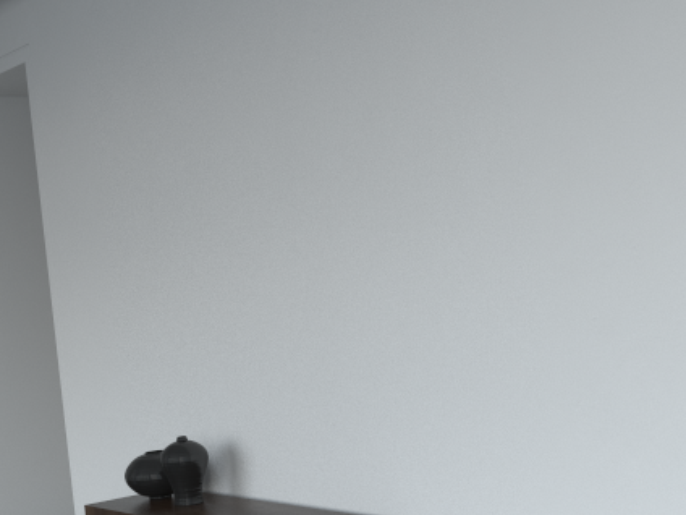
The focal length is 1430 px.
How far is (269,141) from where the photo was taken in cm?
478

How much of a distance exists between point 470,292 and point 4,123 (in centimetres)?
385

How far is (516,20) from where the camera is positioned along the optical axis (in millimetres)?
3813

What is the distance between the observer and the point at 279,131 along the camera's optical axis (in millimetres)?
4727

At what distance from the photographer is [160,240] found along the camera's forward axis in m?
5.43

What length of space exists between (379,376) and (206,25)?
1.45 metres

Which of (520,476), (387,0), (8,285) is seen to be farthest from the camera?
(8,285)

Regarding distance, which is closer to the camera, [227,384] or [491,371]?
[491,371]

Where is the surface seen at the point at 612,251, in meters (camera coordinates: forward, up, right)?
(3.63, 0.02, 0.65)

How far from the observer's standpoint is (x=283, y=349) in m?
4.83

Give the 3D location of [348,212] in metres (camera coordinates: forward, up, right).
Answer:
(4.47, 0.14, 0.01)

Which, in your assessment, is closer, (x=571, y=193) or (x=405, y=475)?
(x=571, y=193)

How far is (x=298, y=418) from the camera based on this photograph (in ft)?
15.7

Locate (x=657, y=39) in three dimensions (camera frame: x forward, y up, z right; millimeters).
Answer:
(3456, 509, 727)

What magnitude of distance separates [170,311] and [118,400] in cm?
62

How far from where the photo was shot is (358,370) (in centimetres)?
451

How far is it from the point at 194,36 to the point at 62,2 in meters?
1.08

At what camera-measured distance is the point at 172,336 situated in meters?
5.43

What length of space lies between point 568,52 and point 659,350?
77cm

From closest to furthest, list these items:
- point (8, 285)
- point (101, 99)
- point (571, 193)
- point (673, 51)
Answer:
point (673, 51) < point (571, 193) < point (101, 99) < point (8, 285)

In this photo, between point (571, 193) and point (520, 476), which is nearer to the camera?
point (571, 193)

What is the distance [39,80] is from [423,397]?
107 inches

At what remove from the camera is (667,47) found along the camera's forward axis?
3436 millimetres
